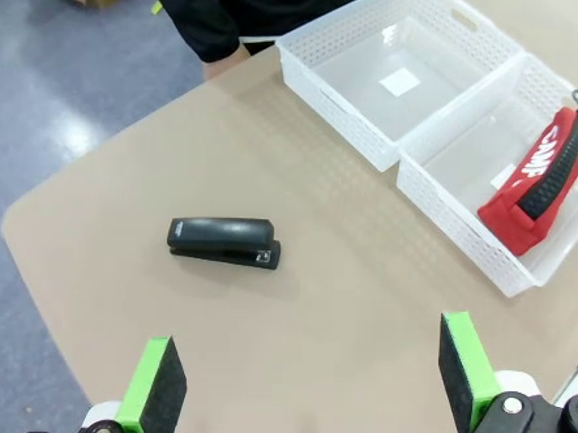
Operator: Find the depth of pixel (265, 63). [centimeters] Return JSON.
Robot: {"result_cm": 65.6}
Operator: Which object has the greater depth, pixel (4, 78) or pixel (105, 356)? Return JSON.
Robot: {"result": "pixel (4, 78)"}
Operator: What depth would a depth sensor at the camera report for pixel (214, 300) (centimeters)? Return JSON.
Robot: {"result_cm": 49.4}
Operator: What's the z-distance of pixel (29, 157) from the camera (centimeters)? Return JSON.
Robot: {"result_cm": 169.4}
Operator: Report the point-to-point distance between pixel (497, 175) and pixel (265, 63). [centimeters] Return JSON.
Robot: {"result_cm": 35.7}
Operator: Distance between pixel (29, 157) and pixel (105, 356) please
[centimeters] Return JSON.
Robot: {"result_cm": 154.4}
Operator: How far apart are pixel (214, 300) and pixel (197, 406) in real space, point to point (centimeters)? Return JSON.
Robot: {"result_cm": 11.4}
